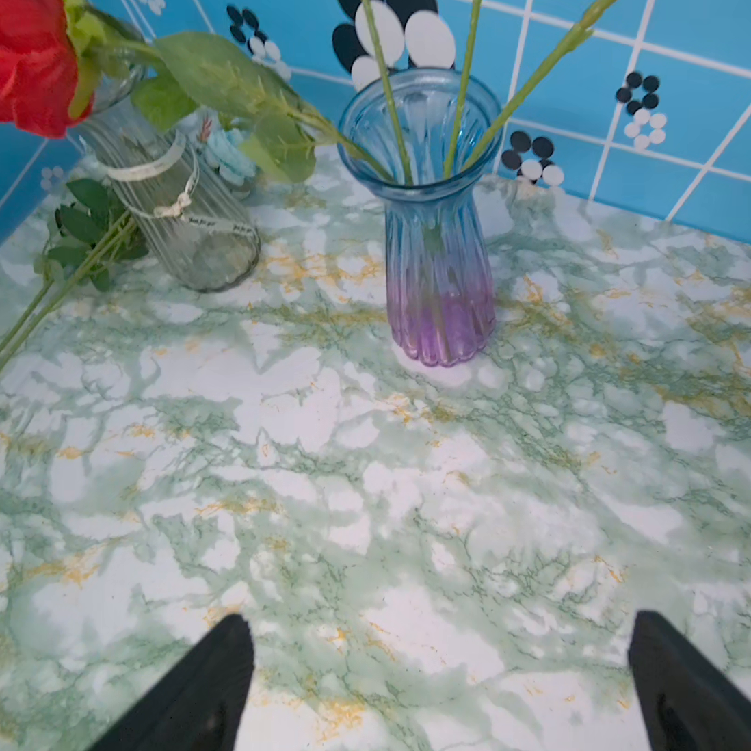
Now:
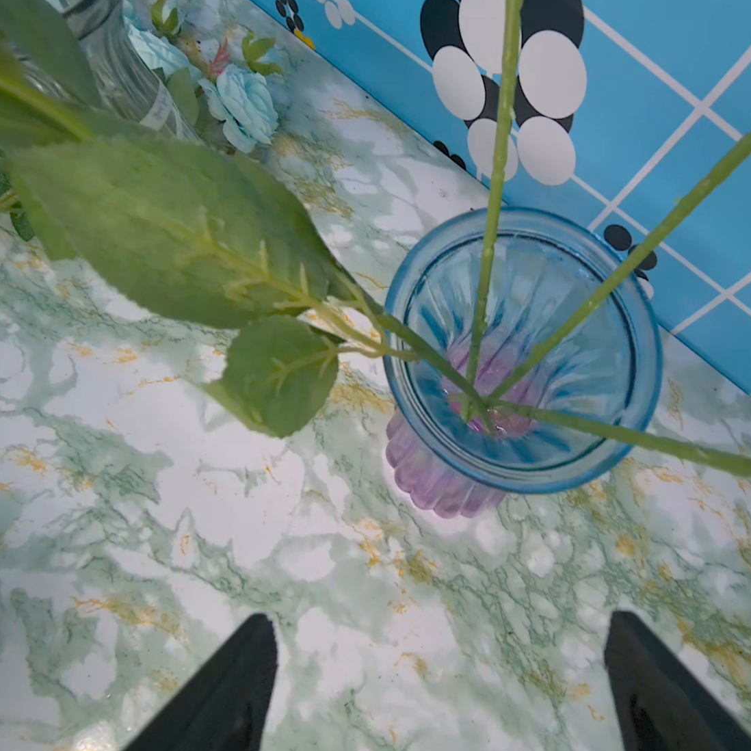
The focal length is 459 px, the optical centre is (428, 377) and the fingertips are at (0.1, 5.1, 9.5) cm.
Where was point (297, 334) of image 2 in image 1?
[288, 129]
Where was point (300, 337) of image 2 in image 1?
[290, 131]
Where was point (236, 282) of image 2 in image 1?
[251, 103]
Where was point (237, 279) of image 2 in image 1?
[251, 101]
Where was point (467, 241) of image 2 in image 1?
[376, 99]
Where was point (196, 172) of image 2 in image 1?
[217, 49]
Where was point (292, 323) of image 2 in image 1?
[284, 121]
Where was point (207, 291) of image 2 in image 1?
[238, 109]
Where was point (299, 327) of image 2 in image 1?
[288, 124]
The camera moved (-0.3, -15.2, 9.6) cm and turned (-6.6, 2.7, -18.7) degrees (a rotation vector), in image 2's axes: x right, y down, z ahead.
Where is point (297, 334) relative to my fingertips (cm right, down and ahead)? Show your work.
Same point in image 1: (288, 129)
Lens distortion: small, but non-square pixels can throw off triangulation
Depth by eye ≈ 11.9 cm
Right of the camera = (x − centre x) × depth ÷ focal length = (297 − 428) × 11.9 ÷ 459 = -3.4 cm
Down from the camera = (y − centre y) × depth ÷ focal length = (334 − 377) × 11.9 ÷ 459 = -1.1 cm
From the fingertips = (right, down, depth) − fingertips = (-3.4, -1.1, 11.9) − (0.1, 5.1, 9.5) = (-3.5, -6.2, 2.4) cm
Between the fingers? no
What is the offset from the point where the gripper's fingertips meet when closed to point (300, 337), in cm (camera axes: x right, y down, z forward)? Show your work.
Same point in image 1: (290, 131)
Lens distortion: small, but non-square pixels can throw off triangulation
Depth by eye ≈ 12.0 cm
Right of the camera = (x − centre x) × depth ÷ focal length = (300 − 428) × 12.0 ÷ 459 = -3.3 cm
Down from the camera = (y − centre y) × depth ÷ focal length = (337 − 377) × 12.0 ÷ 459 = -1.0 cm
From the fingertips = (right, down, depth) − fingertips = (-3.3, -1.0, 12.0) − (0.1, 5.1, 9.5) = (-3.4, -6.1, 2.5) cm
Between the fingers? no
